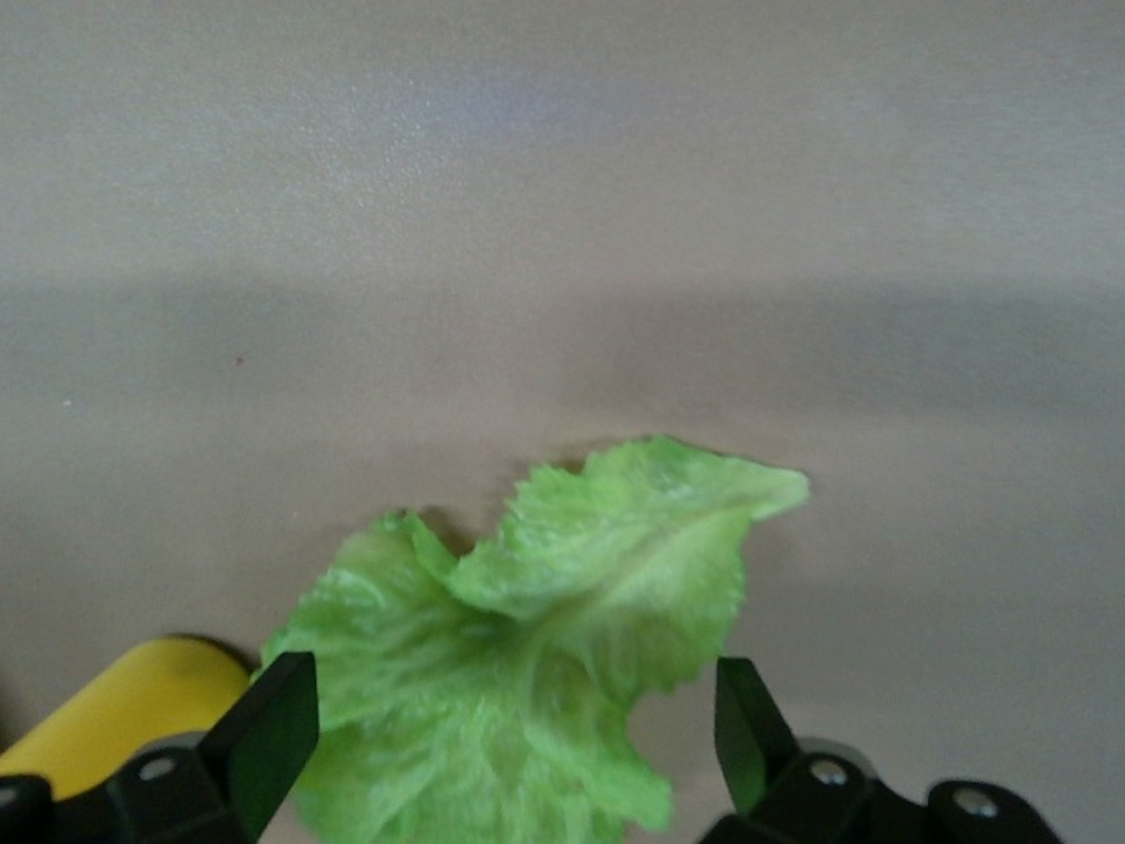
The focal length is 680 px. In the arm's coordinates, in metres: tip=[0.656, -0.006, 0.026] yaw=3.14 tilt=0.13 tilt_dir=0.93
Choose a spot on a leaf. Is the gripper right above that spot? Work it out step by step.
Leaf: pixel (528, 677)
Spot straight below the gripper: (527, 649)
Gap right in the image ≈ 0.001 m
Gap up in the image ≈ -0.007 m
Image right, in the arm's axes = (cos(yaw), sin(yaw)) = (cos(3.14), sin(3.14)) = (-1.000, 0.002)
Image up, in the arm's axes = (-sin(yaw), cos(yaw)) = (-0.002, -1.000)
Move = gap right × image right + gap up × image up = 0.001 × (-1.000, 0.002) + (-0.007) × (-0.002, -1.000) = (-0.001, 0.007) m
Target = tip + move = (0.656, -0.006) + (-0.001, 0.007) = (0.655, 0.001) m
Distance to move = √((-0.001)² + 0.007²) = 0.007 m
Lined up (within 0.02 m)? 0.007 < 0.02, so yes
